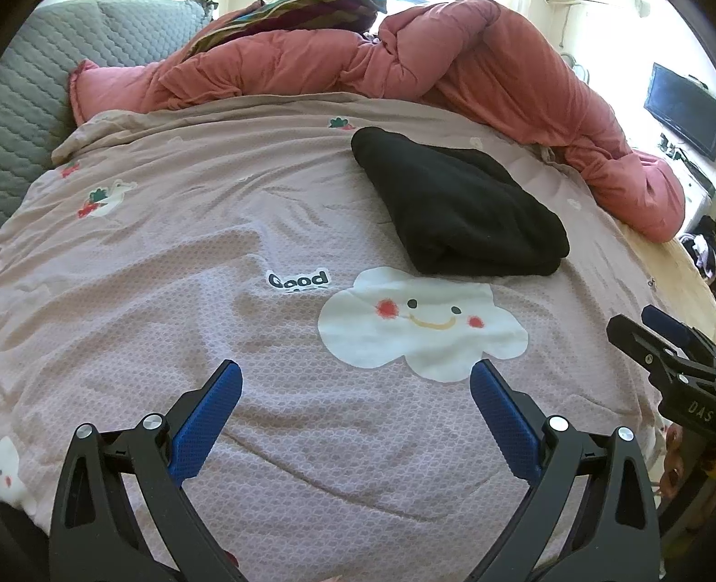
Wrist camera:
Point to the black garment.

(455, 210)

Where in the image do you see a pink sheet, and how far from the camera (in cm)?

(172, 251), 19.2 centimeters

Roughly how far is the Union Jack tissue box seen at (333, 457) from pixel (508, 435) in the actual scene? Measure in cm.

I can't see the Union Jack tissue box here.

